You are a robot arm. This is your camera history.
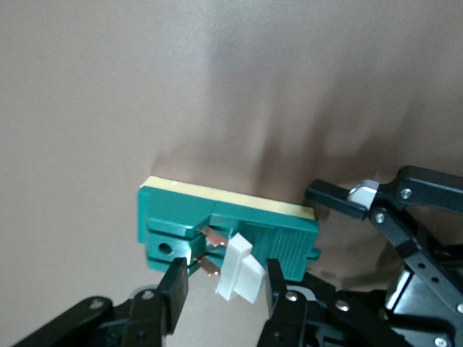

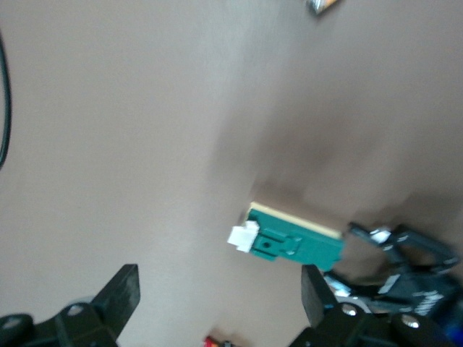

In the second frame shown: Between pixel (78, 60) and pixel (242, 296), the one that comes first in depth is pixel (78, 60).
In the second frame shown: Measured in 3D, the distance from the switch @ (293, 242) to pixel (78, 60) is 12.4 in.
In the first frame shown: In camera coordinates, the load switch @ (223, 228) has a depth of 6.9 in.
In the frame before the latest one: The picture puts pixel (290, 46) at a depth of 6.2 in.
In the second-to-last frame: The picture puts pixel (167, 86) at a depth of 6.9 in.
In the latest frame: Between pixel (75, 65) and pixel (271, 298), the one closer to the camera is pixel (75, 65).
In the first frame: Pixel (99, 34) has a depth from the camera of 6.7 in.
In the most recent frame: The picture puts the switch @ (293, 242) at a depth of 12.7 in.
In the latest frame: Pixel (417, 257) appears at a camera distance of 13.6 in.
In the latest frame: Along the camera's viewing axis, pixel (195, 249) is 15.1 in out.
